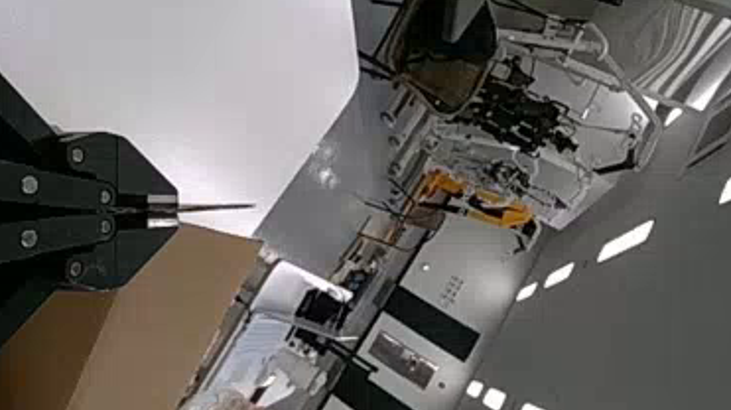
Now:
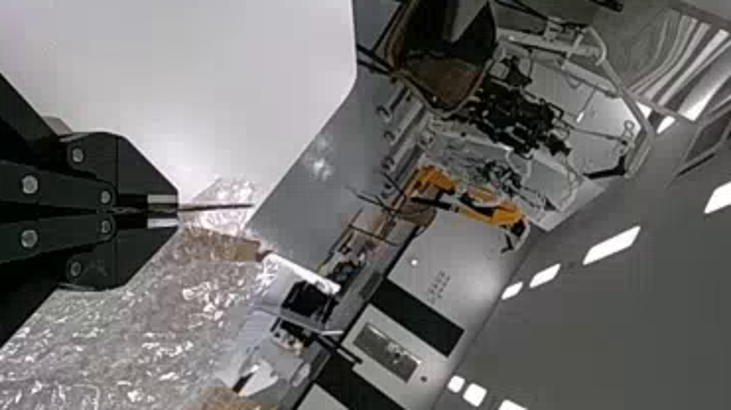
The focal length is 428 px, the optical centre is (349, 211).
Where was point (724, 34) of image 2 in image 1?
[727, 22]
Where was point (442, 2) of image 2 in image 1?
[440, 4]
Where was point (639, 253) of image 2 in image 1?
[653, 249]
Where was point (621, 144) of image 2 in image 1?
[629, 138]
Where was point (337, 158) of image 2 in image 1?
[343, 166]
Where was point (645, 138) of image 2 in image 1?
[653, 131]
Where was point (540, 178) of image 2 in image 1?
[548, 176]
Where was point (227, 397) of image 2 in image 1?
[244, 407]
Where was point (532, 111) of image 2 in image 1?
[537, 109]
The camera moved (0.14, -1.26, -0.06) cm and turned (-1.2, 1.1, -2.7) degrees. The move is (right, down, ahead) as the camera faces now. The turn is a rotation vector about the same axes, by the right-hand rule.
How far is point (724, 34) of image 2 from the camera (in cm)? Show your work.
Same point in image 1: (727, 22)
Lens distortion: small
Without the rotation = (727, 22) rotated by (1.2, -1.1, 2.7) degrees = (724, 32)
Parallax in y = 32 - 34 = -2 px, too small to triangulate
Estimated depth ≈ 358.6 cm
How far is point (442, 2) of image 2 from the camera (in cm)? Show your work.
Same point in image 1: (440, 4)
Lens distortion: small
Without the rotation = (440, 4) rotated by (1.2, -1.1, 2.7) degrees = (442, -2)
Parallax in y = -2 - 2 = -4 px, too small to triangulate
Estimated depth ≈ 188.1 cm
